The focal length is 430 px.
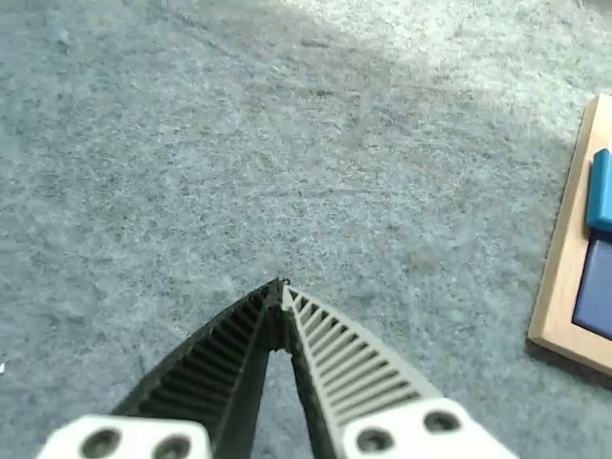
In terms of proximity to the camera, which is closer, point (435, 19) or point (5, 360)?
point (5, 360)

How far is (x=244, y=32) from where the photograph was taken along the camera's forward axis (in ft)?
0.64

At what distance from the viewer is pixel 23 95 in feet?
0.56

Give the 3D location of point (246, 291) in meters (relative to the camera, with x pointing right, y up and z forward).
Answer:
(-0.022, -0.023, 0.157)

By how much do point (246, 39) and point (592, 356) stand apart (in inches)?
7.39

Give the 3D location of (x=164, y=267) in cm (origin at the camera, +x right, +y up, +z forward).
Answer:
(-5.1, -1.4, 15.7)

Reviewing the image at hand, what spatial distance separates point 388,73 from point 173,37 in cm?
9.6

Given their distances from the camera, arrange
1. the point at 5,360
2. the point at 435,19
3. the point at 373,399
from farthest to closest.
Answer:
the point at 435,19
the point at 5,360
the point at 373,399

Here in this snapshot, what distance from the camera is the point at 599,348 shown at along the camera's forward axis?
0.16m

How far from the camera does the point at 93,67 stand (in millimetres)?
180

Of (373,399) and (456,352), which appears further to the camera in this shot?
(456,352)

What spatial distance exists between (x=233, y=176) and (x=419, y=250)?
0.08m

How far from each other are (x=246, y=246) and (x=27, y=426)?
0.295ft

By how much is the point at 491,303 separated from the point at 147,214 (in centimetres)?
13.5

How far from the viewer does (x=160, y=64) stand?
0.603ft

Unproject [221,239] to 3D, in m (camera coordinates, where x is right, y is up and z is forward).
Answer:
(-0.032, -0.004, 0.162)

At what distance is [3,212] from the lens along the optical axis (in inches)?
6.16

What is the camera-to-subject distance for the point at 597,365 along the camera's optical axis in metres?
0.16

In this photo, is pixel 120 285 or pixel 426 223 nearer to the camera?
pixel 120 285

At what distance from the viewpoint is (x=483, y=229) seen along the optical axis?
0.579 ft

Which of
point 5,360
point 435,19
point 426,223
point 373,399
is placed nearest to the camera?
point 373,399

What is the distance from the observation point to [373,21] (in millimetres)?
205

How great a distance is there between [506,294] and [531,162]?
6.2 centimetres
